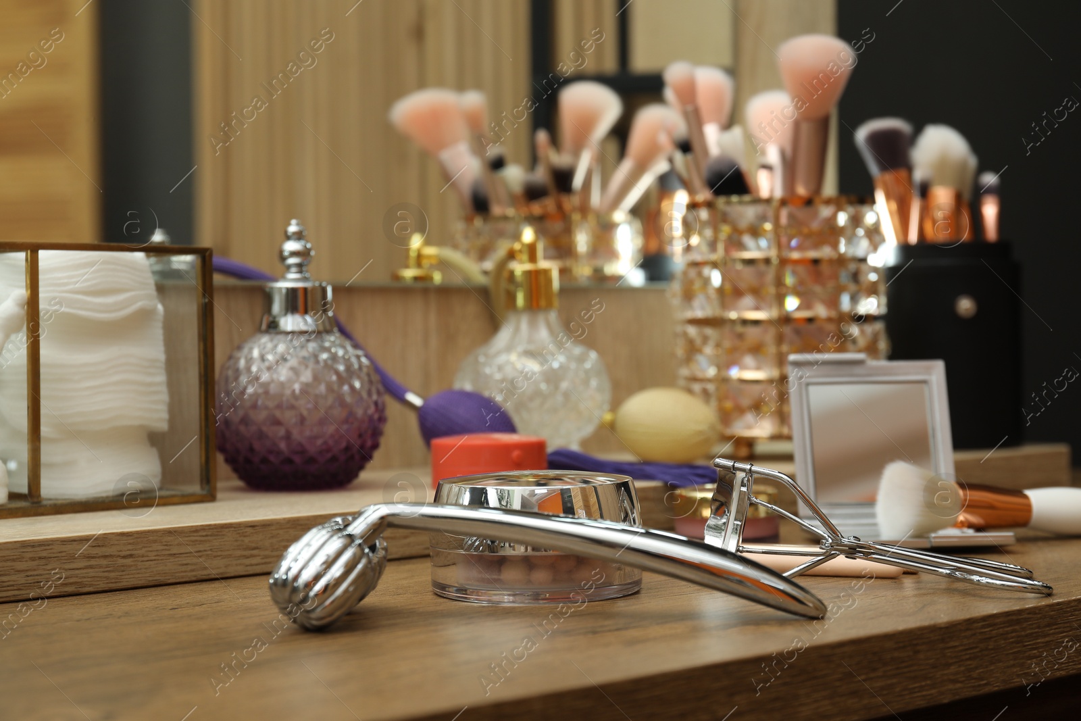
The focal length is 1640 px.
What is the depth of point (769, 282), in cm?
82.7
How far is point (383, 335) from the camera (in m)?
0.820
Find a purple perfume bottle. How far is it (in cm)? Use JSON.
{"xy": [297, 390], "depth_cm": 71.8}
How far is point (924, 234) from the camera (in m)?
0.851
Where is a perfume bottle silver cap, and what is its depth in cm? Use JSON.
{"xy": [297, 291], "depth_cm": 72.9}
